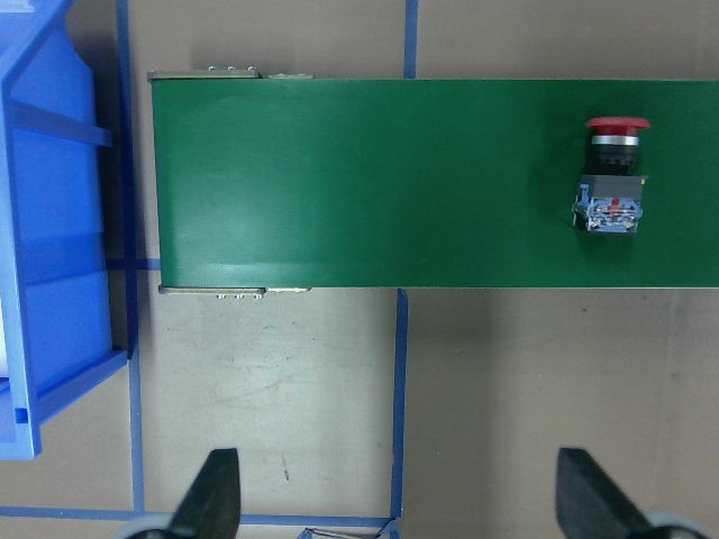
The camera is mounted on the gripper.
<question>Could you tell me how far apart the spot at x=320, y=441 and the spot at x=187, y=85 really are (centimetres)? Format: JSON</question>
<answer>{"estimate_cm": 31.3}</answer>
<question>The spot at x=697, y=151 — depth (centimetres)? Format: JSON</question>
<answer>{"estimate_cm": 36.6}</answer>
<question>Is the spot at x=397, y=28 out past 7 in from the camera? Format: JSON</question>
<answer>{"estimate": true}</answer>
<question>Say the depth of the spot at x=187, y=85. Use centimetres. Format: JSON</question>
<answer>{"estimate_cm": 36.5}</answer>
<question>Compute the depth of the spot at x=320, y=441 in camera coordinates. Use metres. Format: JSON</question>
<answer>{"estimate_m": 0.466}</answer>
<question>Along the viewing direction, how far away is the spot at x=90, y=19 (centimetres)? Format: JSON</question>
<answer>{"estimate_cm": 42.1}</answer>
